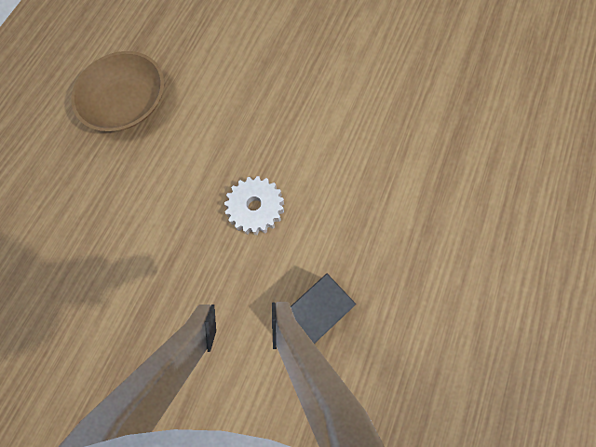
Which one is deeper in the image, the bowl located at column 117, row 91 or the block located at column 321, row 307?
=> bowl
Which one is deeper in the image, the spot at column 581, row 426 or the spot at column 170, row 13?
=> spot at column 170, row 13
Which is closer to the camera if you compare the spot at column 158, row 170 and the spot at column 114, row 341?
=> spot at column 114, row 341
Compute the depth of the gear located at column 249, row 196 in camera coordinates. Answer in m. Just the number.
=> 0.285
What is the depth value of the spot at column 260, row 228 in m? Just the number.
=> 0.280
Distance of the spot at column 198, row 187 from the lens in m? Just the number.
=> 0.299
